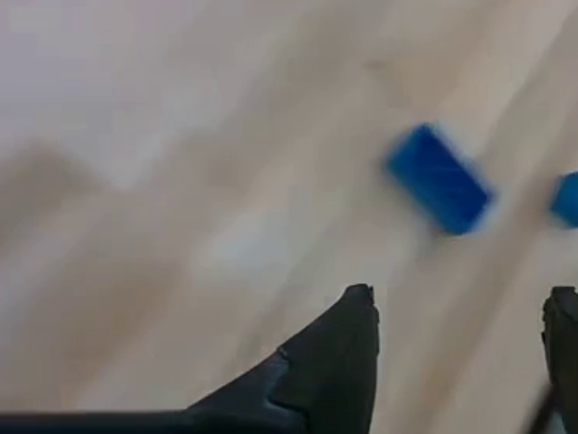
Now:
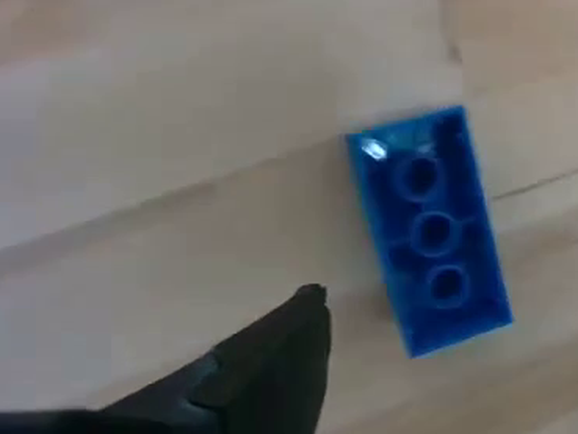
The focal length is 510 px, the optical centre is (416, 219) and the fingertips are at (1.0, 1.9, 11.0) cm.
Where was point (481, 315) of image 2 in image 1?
[488, 201]
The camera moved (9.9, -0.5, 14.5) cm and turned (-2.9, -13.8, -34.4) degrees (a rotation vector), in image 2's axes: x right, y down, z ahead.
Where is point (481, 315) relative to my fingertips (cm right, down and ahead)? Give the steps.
Same point in image 1: (488, 201)
Lens distortion: small
Corrected for the turn = (488, 201) rotated by (2.9, 13.8, 34.4) degrees = (618, 259)
Disparity in x = 618 − 481 = 137 px
Pixels from centre = 618 − 416 = 202 px
Depth = (focal length × move right − pixels from centre × move ahead) / disparity = (510 × 9.9 − 202 × 14.5) / 137 = (5049 − 2929) / 137 = 2120 / 137 = 15.5 cm
Right of the camera = (x − centre x) × depth / focal length = (481 − 416) × 15.5 / 510 = 2.0 cm
Down from the camera = (y − centre y) × depth / focal length = (315 − 219) × 15.5 / 510 = 2.9 cm
Offset = (right, down, depth) − fingertips = (2.0, 2.9, 15.5) − (1.0, 1.9, 11.0) = (1.0, 1.0, 4.5) cm
Between the fingers? no
